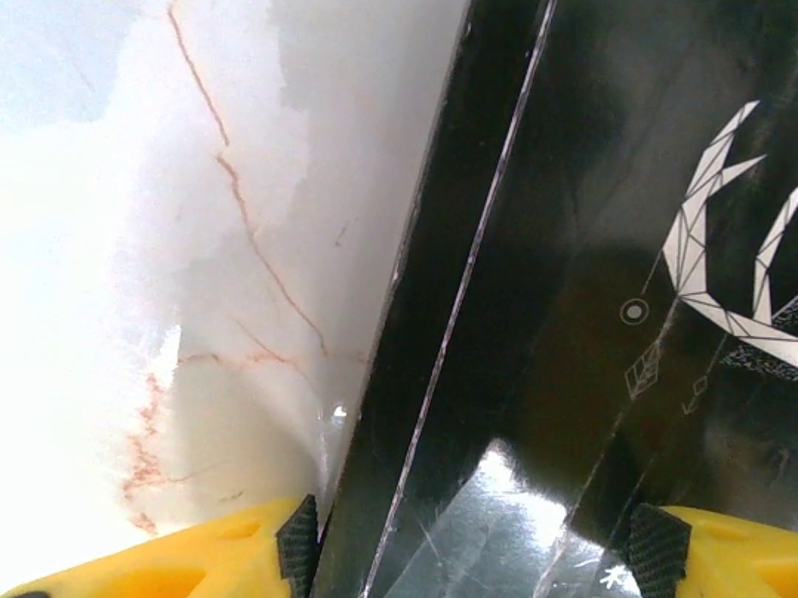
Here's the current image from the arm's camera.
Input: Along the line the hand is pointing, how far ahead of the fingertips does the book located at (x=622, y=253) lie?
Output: About 0.009 metres
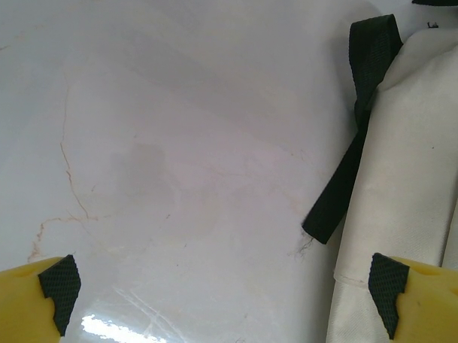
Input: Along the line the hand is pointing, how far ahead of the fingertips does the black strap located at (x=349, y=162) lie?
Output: About 0.133 metres
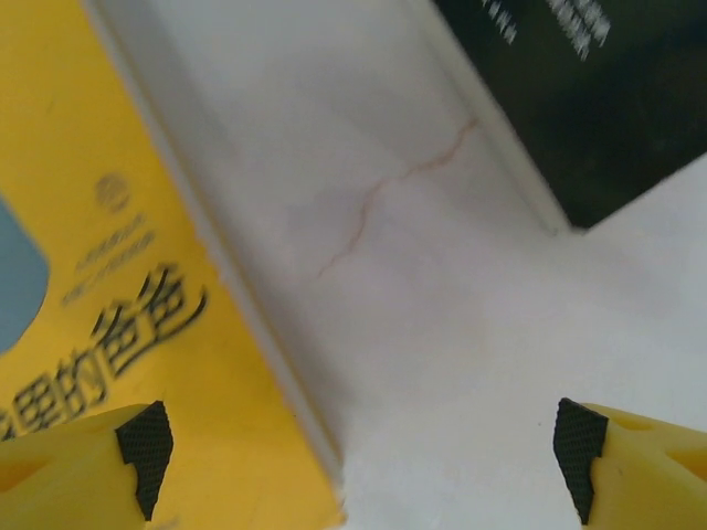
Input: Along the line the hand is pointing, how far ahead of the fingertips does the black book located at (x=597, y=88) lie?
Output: About 0.058 metres
